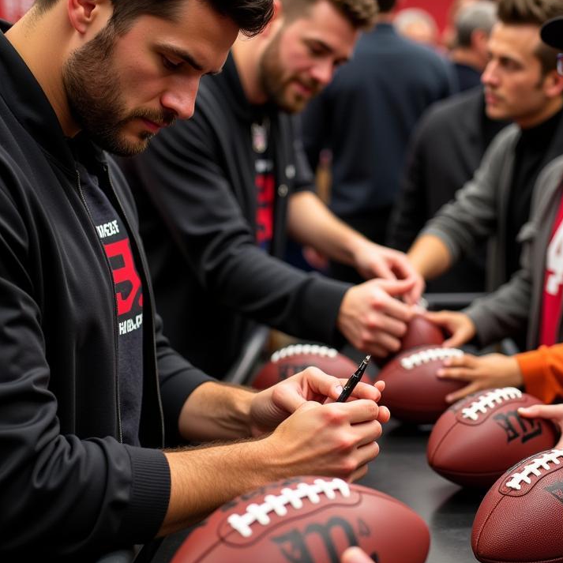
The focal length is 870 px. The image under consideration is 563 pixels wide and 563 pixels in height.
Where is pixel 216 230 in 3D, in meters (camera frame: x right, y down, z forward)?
(-0.17, -0.13, 2.27)

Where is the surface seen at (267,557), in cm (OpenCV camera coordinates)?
(-2, 32, 103)

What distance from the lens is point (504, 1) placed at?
2861 mm

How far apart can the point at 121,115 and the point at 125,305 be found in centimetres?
34

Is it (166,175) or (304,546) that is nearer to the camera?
(304,546)

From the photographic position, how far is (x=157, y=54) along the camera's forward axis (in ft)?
4.58

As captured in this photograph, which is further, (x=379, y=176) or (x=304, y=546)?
(x=379, y=176)

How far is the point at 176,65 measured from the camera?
1437 mm

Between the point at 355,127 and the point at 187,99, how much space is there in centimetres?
294

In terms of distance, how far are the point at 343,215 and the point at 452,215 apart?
157cm

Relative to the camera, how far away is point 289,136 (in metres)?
2.94

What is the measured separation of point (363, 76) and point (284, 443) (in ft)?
10.6

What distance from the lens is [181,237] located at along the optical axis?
230 cm

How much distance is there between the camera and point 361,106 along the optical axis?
429 centimetres

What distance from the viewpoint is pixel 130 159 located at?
2384 millimetres

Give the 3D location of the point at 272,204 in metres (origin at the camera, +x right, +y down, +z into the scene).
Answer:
(-0.03, -0.25, 2.83)

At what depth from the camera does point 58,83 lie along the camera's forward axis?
1.41 meters

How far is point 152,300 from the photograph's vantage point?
1.67 metres

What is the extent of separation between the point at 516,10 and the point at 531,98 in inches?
11.9

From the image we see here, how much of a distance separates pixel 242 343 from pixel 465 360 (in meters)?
0.93

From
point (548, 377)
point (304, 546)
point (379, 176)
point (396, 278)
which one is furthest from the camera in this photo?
point (379, 176)

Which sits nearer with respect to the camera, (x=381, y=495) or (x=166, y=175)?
(x=381, y=495)

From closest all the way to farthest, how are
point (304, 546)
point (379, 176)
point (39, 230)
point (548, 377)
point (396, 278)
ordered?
point (304, 546) → point (39, 230) → point (548, 377) → point (396, 278) → point (379, 176)
